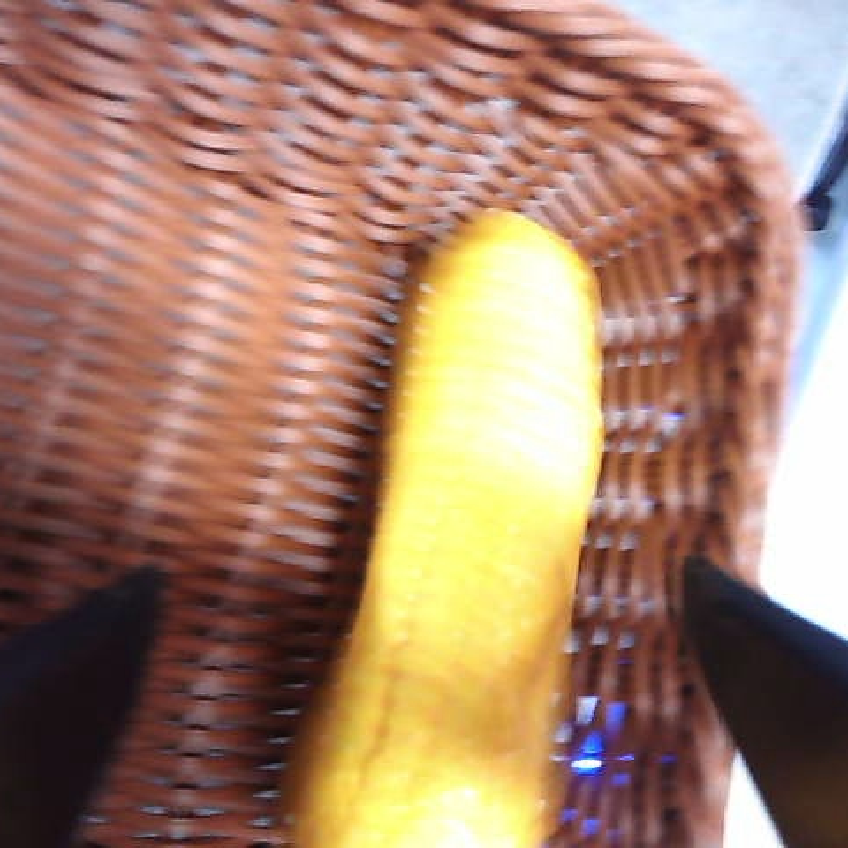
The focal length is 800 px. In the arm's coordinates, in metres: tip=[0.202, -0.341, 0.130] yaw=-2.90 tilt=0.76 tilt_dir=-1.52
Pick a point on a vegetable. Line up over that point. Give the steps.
Vegetable: at (490, 530)
Going straight down, the gripper lands at: (421, 587)
Gap right in the picture ≈ 0.010 m
Gap up in the picture ≈ 0.008 m
Picture right, in the arm's axes = (cos(yaw), sin(yaw)) = (cos(-2.90), sin(-2.90)) = (-0.971, -0.239)
Picture up, in the arm's axes = (-sin(yaw), cos(yaw)) = (0.239, -0.971)
Move = gap right × picture right + gap up × picture up = 0.010 × (-0.971, -0.239) + 0.008 × (0.239, -0.971) = (-0.008, -0.010) m
Target = tip + move = (0.202, -0.341) + (-0.008, -0.010) = (0.194, -0.351) m
Length of the move = √((-0.008)² + (-0.010)²) = 0.013 m
Already lined up (within 0.02 m)? 0.013 < 0.02, so yes
